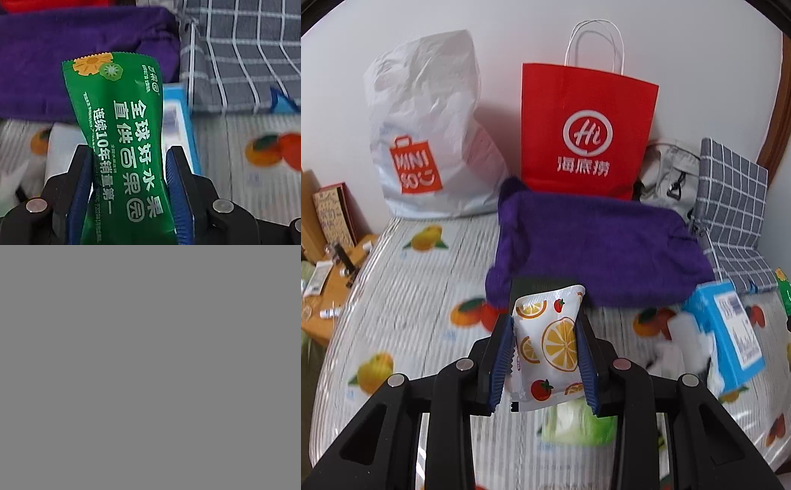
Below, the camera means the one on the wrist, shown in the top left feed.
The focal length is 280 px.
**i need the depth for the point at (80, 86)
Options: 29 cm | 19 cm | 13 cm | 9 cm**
13 cm

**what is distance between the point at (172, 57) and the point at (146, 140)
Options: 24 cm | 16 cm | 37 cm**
24 cm

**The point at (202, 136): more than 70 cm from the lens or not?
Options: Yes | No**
No

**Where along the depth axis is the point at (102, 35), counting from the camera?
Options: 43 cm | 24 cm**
43 cm

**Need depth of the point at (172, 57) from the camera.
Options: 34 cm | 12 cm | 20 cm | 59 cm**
34 cm

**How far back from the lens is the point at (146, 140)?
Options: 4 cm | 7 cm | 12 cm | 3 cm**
12 cm

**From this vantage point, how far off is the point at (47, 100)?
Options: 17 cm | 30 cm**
30 cm

